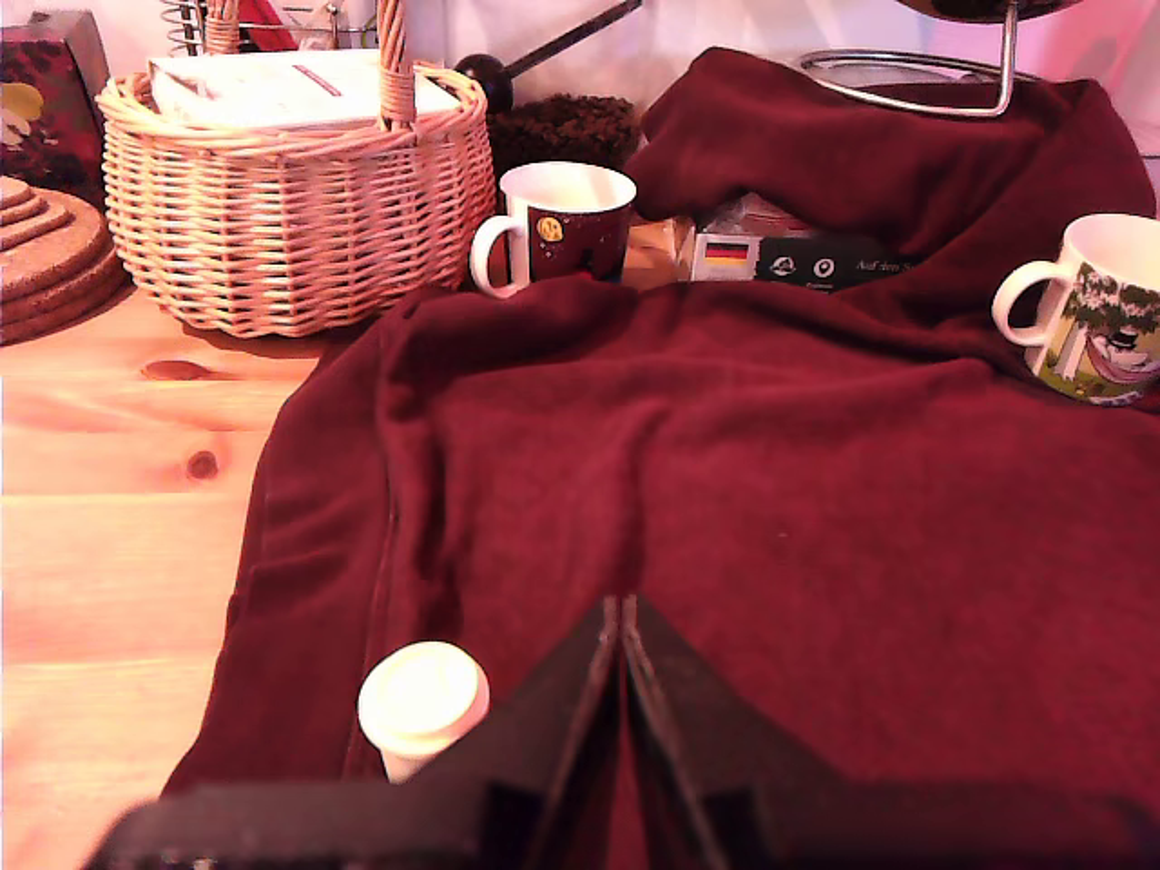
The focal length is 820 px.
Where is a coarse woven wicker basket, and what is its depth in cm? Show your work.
Position in the image: (256, 231)
Opposite edges: (113, 237), (484, 126)
Size in pixels = sqrt((484 - 113)^2 + (237 - 126)^2) = 387 px
Actual size: about 21.5 cm
Distance = focal length * actual size / size in pixels = 820 * 21.5 / 387 = 45.6 cm
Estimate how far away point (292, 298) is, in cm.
43.7
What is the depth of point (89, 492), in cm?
33.2
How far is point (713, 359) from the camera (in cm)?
41.9
